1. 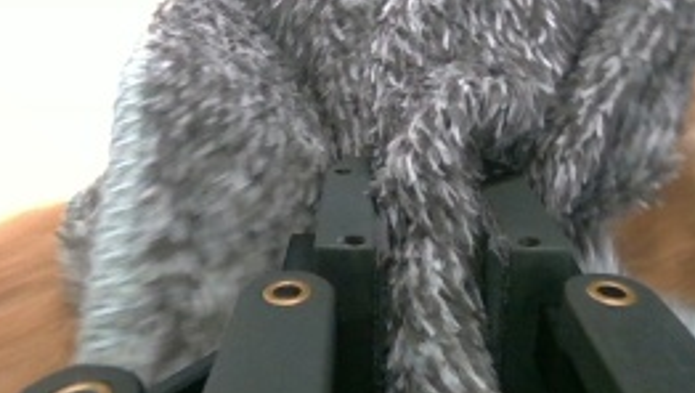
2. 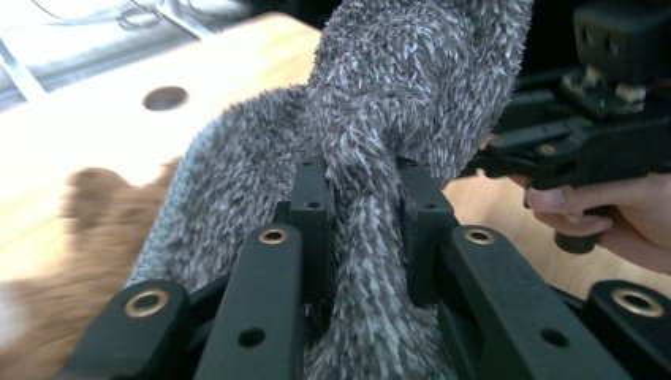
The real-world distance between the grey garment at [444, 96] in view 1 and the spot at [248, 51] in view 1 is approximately 2 inches.
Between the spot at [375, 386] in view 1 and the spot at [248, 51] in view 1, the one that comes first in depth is the spot at [375, 386] in view 1.
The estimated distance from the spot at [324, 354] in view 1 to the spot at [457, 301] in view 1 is 1 inch.
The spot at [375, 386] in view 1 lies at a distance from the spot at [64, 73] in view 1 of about 12 inches.
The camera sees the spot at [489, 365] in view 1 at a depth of 3 inches.
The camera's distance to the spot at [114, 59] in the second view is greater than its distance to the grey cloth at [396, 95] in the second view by 55 inches.
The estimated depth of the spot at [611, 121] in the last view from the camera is 6 inches.
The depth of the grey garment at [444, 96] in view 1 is 4 inches.
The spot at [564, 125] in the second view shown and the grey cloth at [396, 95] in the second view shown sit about 4 inches from each other.
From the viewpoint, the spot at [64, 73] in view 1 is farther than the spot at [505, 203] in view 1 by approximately 10 inches.
